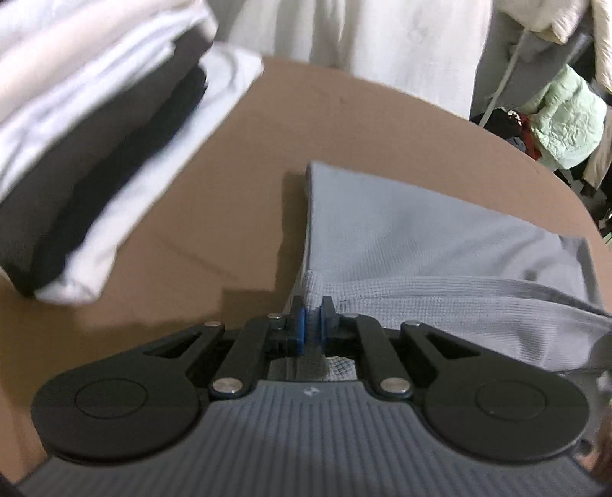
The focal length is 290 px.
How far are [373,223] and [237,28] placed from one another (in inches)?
35.32

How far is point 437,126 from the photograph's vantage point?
50.9 centimetres

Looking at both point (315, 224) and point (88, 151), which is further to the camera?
point (315, 224)

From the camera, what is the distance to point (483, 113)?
93.1 centimetres

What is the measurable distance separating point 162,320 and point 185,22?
0.975ft

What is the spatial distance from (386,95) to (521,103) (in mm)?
742

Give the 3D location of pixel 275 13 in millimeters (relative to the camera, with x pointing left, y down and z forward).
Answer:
(109, -747, 678)

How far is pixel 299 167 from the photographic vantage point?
0.310 metres

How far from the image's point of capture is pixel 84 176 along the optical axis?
14.7cm

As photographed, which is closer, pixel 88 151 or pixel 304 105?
pixel 88 151

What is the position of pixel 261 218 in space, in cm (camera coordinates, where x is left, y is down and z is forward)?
(4.3, -2.4, 25.1)

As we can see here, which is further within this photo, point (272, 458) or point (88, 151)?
point (88, 151)

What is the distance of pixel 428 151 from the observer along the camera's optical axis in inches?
16.57

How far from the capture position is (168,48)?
203 mm

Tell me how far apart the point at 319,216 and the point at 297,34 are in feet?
2.564

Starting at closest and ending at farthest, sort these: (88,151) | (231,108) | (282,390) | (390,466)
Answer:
(390,466) → (282,390) → (88,151) → (231,108)

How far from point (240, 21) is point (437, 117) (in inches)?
27.81

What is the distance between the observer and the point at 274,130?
347mm

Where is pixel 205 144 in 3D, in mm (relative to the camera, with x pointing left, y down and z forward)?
(120, -117, 299)

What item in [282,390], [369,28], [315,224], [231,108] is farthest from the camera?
[369,28]

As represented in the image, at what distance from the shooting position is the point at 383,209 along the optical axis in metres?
0.260

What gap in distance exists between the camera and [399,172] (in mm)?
352

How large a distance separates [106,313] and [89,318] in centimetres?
1.5
